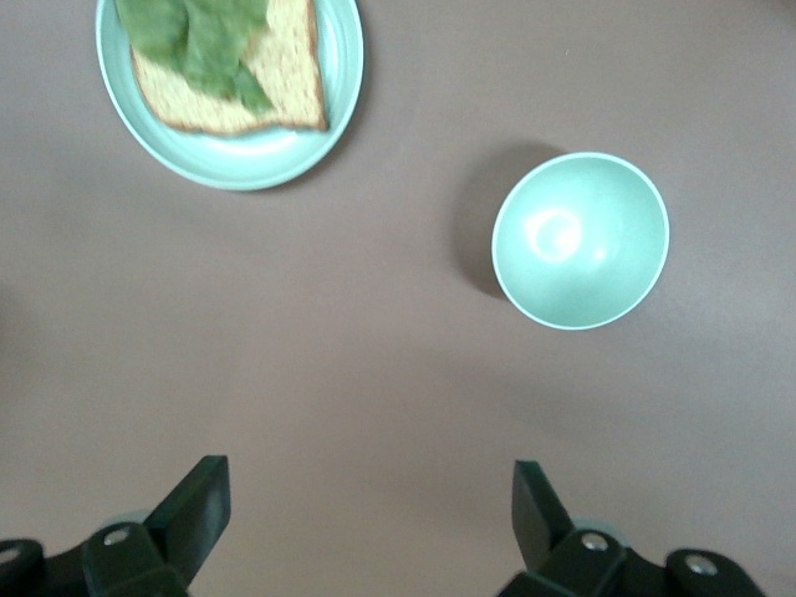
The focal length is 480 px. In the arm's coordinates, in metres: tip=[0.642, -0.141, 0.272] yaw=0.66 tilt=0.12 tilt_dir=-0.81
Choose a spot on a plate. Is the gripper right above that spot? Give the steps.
Plate: pixel (230, 163)
Going straight down, the gripper lands at: (386, 310)
Error right in the picture ≈ -0.123 m
Error up in the picture ≈ 0.128 m
Picture right, in the arm's axes = (cos(yaw), sin(yaw)) = (cos(0.66), sin(0.66)) = (0.790, 0.613)
Picture up, in the arm's axes = (-sin(yaw), cos(yaw)) = (-0.613, 0.790)
Move = error right · picture right + error up · picture up = -0.123 · (0.790, 0.613) + 0.128 · (-0.613, 0.790) = (-0.176, 0.026) m
Goal = tip + move = (0.642, -0.141) + (-0.176, 0.026) = (0.466, -0.115) m
Length of the move = √((-0.176)² + 0.026²) = 0.178 m
Lined up (within 0.02 m)? 0.178 ≥ 0.02, so no
